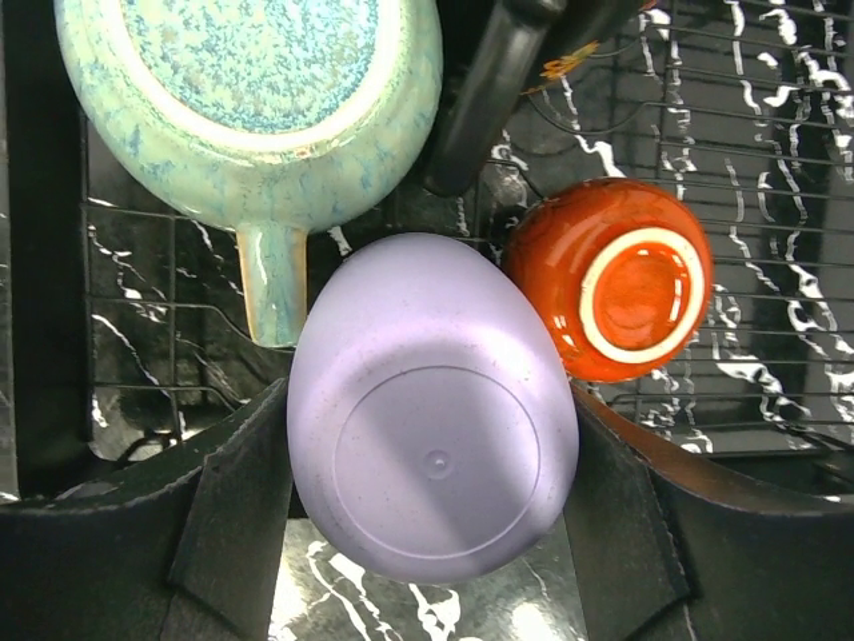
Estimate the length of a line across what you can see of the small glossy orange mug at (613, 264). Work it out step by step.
Actual size ≈ 7.5 cm
Endpoints: (568, 190), (670, 358)
Apparent size = √((670 - 568)² + (358 - 190)²) = 197 px
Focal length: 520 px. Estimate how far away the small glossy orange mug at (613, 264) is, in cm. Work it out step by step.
Depth = focal length × actual size / apparent size = 520 × 7.5 / 197 = 19.8 cm
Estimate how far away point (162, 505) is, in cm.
7.1
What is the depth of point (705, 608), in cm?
6.8
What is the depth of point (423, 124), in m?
0.15
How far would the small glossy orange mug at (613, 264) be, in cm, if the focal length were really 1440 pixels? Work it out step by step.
Depth = focal length × actual size / apparent size = 1440 × 7.5 / 197 = 54.8 cm
